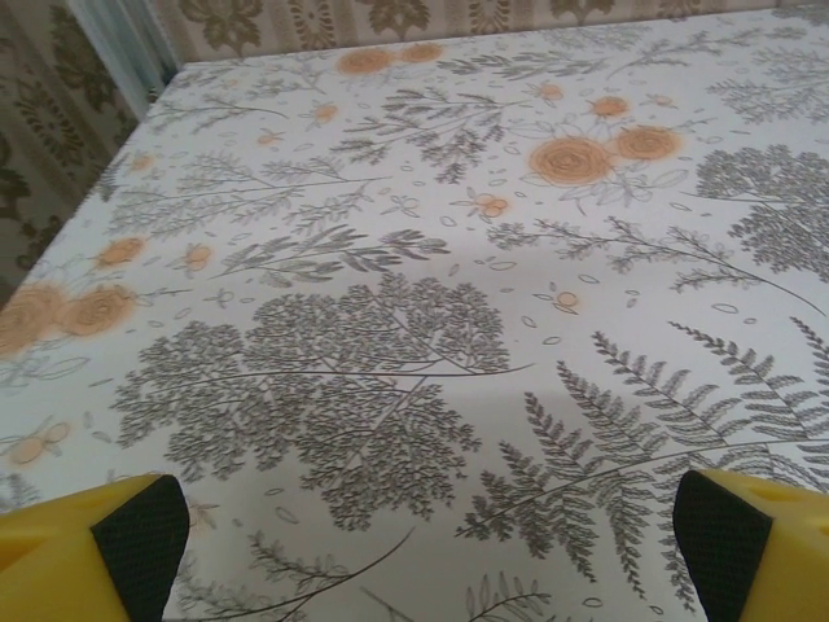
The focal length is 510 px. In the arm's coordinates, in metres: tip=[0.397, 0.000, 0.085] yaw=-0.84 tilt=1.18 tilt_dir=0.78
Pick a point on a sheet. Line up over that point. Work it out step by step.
Sheet: pixel (430, 305)
Where the gripper would land: (453, 587)
Offset right in the picture ≈ -0.004 m
Offset up in the picture ≈ 0.106 m
Picture right, in the arm's axes = (cos(yaw), sin(yaw)) = (cos(-0.84), sin(-0.84)) = (0.667, -0.745)
Picture up, in the arm's axes = (-sin(yaw), cos(yaw)) = (0.745, 0.667)
Move = offset right × picture right + offset up × picture up = -0.004 × (0.667, -0.745) + 0.106 × (0.745, 0.667) = (0.076, 0.074) m
New position = tip + move = (0.397, 0.000) + (0.076, 0.074) = (0.473, 0.074) m
Distance to move = √(0.076² + 0.074²) = 0.106 m
Lined up before the move (within 0.02 m)? 0.106 ≥ 0.02, so no
